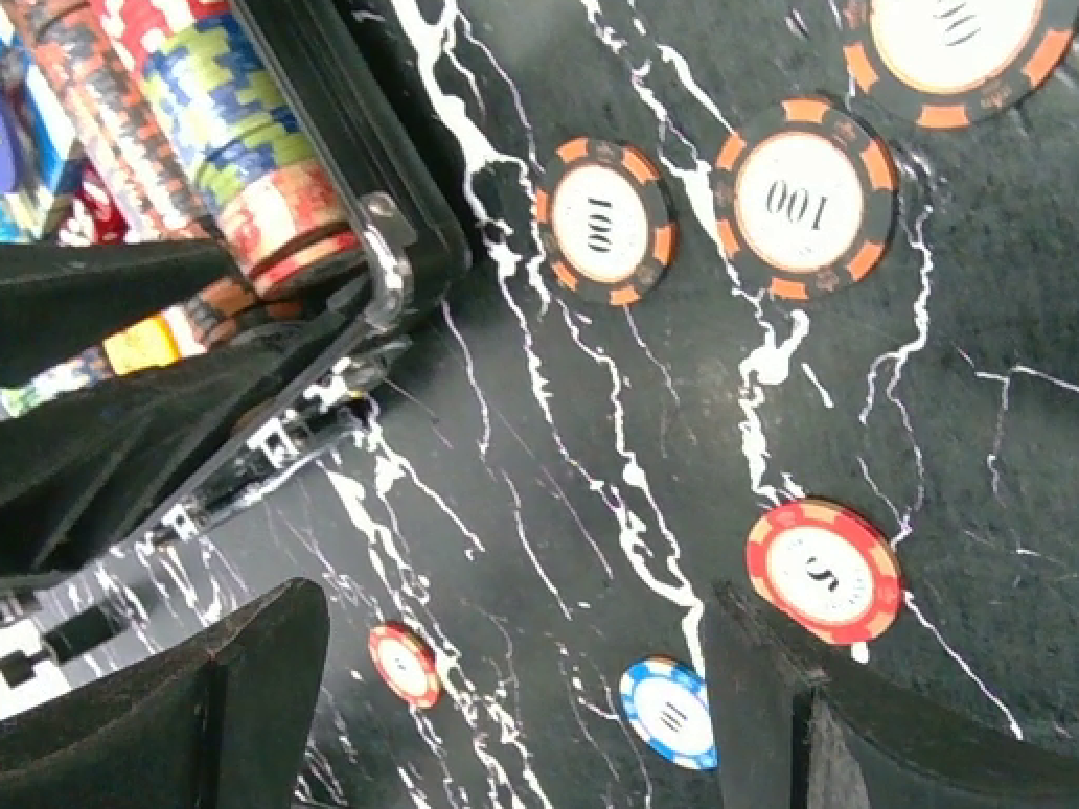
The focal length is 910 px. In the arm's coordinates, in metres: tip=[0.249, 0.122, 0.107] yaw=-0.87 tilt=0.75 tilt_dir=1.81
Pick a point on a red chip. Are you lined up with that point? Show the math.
Red chip: pixel (822, 565)
Spot straight below the gripper: (780, 399)
Offset right in the image ≈ 0.018 m
Offset up in the image ≈ -0.039 m
Image right, in the arm's axes = (cos(yaw), sin(yaw)) = (cos(-0.87), sin(-0.87)) = (0.645, -0.764)
Image up, in the arm's axes = (-sin(yaw), cos(yaw)) = (0.764, 0.645)
Move = offset right × image right + offset up × image up = 0.018 × (0.645, -0.764) + (-0.039) × (0.764, 0.645) = (-0.018, -0.039) m
New position = tip + move = (0.249, 0.122) + (-0.018, -0.039) = (0.231, 0.083) m
Distance to move = √((-0.018)² + (-0.039)²) = 0.043 m
Lined up (within 0.02 m)? 0.043 ≥ 0.02, so no
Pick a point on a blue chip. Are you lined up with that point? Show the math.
Blue chip: pixel (661, 686)
Spot straight below the gripper: (780, 399)
Offset right in the image ≈ -0.024 m
Offset up in the image ≈ -0.106 m
Image right, in the arm's axes = (cos(yaw), sin(yaw)) = (cos(-0.87), sin(-0.87)) = (0.645, -0.764)
Image up, in the arm's axes = (-sin(yaw), cos(yaw)) = (0.764, 0.645)
Move = offset right × image right + offset up × image up = -0.024 × (0.645, -0.764) + (-0.106) × (0.764, 0.645) = (-0.096, -0.050) m
New position = tip + move = (0.249, 0.122) + (-0.096, -0.050) = (0.153, 0.072) m
Distance to move = √((-0.096)² + (-0.050)²) = 0.108 m
Lined up (within 0.02 m)? 0.108 ≥ 0.02, so no
